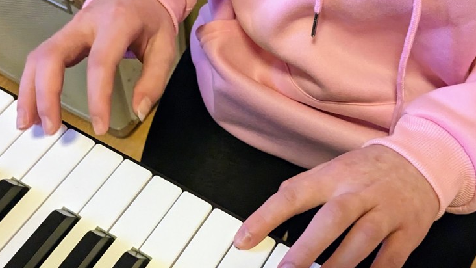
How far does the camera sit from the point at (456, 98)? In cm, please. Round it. 55 cm
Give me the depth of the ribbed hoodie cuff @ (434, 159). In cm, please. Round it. 52 cm
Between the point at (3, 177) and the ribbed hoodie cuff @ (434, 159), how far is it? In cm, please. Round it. 30 cm
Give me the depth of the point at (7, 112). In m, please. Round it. 0.53 m
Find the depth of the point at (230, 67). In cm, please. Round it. 64 cm
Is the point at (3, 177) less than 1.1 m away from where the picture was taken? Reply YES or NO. YES
